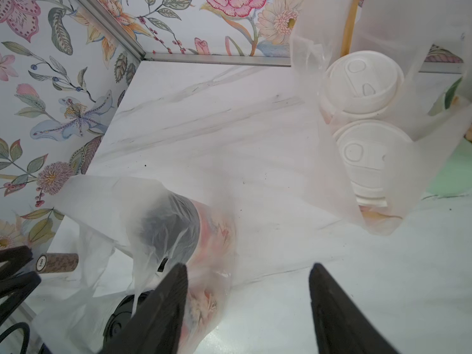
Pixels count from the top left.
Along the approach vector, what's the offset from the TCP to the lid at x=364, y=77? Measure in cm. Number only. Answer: 18.6
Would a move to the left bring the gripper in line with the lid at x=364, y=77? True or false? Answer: false
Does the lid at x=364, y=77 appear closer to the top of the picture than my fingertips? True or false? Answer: true
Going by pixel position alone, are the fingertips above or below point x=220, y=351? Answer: above
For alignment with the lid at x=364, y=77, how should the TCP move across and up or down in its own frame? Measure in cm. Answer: right: 12.9, up: 5.5
